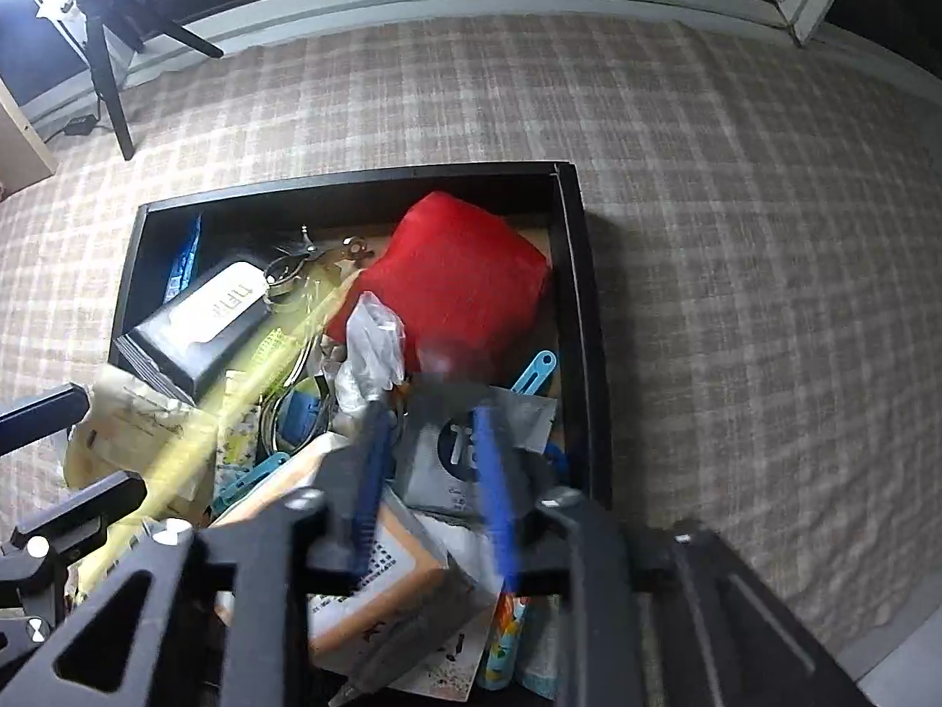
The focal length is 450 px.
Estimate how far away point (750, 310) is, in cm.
26.2
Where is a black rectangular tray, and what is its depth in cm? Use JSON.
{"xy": [525, 189], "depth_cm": 27.0}
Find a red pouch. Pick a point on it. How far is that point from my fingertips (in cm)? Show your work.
Where the fingertips would meet: at (434, 422), depth ~ 12.9 cm
Red pouch: at (461, 281), depth ~ 24.5 cm
Forward = object depth - fingertip depth = 24.5 - 12.9 = 11.6 cm
Right of the fingertips ~ 1.6 cm
Down from the fingertips ~ -4.6 cm
Straight-line distance = sqrt(forward**2 + right**2 + down**2) = sqrt(11.6**2 + 1.6**2 + (-4.6)**2) = 12.6 cm
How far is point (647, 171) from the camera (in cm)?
30.2
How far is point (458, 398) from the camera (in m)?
0.212
